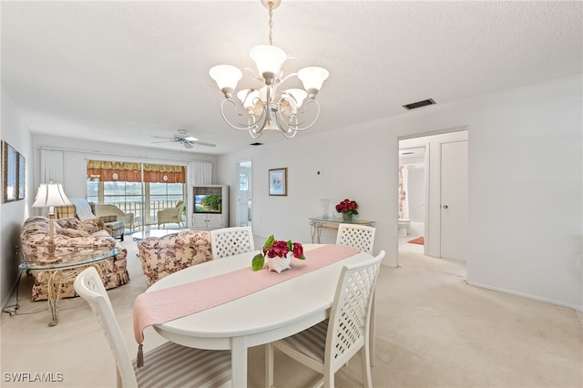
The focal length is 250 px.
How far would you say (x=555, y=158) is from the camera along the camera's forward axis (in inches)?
106

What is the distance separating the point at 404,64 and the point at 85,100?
3.74m

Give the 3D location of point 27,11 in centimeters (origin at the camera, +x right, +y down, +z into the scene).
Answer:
(-164, -114, 159)

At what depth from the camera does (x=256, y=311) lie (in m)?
1.20

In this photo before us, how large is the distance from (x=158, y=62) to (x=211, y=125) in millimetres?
2234

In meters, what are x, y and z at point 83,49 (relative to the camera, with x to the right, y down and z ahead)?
(-1.66, -1.15, 2.03)

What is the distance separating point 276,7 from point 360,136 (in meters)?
3.15

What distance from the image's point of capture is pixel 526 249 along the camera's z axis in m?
2.88

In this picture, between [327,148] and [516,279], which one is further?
[327,148]

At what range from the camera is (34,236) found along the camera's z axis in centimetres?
268

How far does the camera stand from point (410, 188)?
25.8 ft

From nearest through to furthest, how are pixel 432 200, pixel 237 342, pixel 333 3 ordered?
pixel 237 342
pixel 333 3
pixel 432 200

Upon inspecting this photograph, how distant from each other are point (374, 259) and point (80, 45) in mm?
2628

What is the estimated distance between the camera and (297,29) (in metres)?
1.78

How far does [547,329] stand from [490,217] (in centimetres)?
128

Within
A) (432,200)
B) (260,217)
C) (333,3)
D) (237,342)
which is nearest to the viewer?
(237,342)

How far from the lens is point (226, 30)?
1790 mm

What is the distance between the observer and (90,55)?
2.12 m

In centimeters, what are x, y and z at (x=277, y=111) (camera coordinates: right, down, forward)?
(-11, -67, 206)

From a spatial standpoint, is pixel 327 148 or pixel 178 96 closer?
pixel 178 96

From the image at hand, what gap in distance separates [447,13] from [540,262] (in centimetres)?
282

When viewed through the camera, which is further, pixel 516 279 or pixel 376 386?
pixel 516 279

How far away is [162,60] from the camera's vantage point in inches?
87.0
